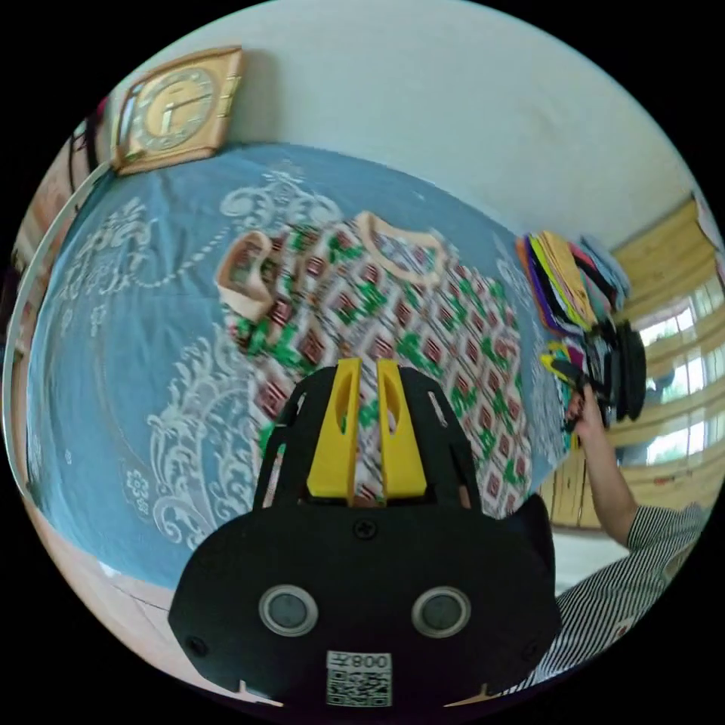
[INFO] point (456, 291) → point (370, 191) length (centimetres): 38.8
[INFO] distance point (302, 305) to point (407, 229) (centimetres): 38.8
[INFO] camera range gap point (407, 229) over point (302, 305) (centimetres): 16.4
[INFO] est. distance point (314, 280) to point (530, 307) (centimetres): 82.5
